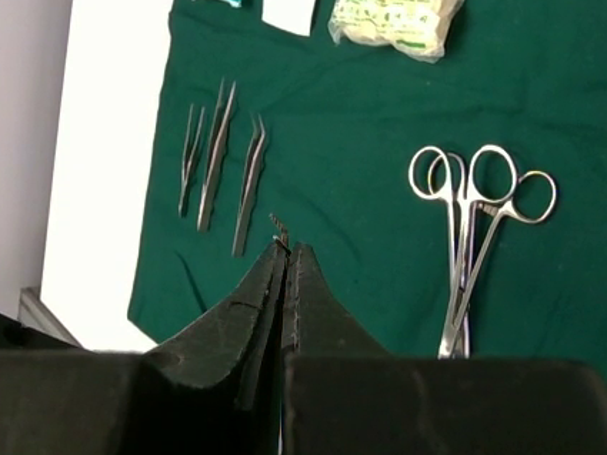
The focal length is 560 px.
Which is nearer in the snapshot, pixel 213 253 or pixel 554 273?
pixel 554 273

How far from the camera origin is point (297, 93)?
1.330ft

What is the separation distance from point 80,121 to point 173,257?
0.761 feet

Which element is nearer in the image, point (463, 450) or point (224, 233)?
point (463, 450)

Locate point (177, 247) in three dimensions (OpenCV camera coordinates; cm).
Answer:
(-11.6, 1.8, 52.1)

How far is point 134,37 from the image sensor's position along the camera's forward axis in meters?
0.55

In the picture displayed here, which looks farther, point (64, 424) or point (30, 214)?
point (30, 214)

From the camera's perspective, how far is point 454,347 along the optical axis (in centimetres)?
33.2

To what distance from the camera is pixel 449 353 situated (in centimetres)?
33.4

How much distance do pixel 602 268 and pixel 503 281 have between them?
0.05 m

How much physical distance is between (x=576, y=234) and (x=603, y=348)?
58 mm

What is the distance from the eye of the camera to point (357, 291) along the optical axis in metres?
0.38

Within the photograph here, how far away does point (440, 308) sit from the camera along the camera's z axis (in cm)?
34.2

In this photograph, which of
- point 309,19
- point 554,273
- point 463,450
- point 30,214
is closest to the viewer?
point 463,450

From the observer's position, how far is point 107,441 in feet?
0.11

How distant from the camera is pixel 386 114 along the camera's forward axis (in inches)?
13.94

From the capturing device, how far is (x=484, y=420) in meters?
0.03

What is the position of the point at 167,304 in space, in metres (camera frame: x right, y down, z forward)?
(-0.128, 0.072, 0.540)

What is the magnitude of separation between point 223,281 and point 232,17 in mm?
218

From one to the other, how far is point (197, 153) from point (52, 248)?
336mm

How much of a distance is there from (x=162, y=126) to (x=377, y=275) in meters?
0.27

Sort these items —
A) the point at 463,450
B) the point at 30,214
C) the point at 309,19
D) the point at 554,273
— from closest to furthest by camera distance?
the point at 463,450
the point at 554,273
the point at 309,19
the point at 30,214

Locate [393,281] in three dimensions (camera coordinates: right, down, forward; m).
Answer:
(0.057, 0.034, 0.363)
